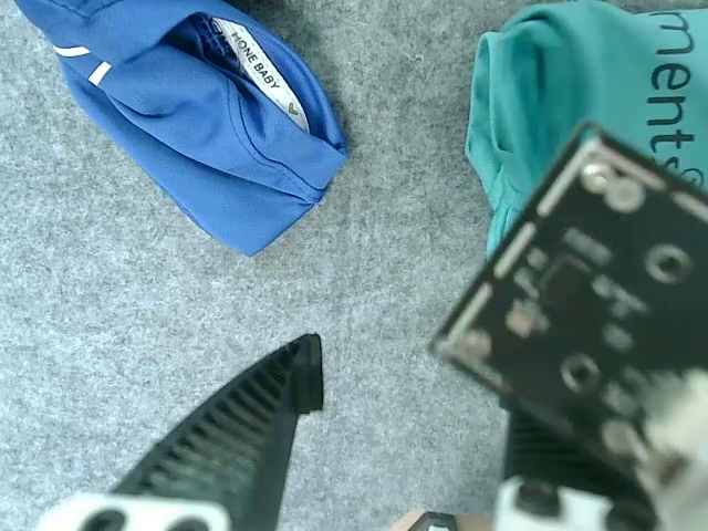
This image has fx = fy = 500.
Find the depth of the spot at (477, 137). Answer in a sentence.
Relative to the camera, the spot at (477, 137) sits at a depth of 0.196 meters.

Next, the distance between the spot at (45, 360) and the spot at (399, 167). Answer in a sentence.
The Euclidean distance from the spot at (45, 360) to the spot at (399, 167) measures 0.186 meters.

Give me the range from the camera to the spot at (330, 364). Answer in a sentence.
The spot at (330, 364) is at a depth of 0.229 meters.

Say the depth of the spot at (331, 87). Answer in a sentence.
From the lens, the spot at (331, 87) is about 0.202 meters away.

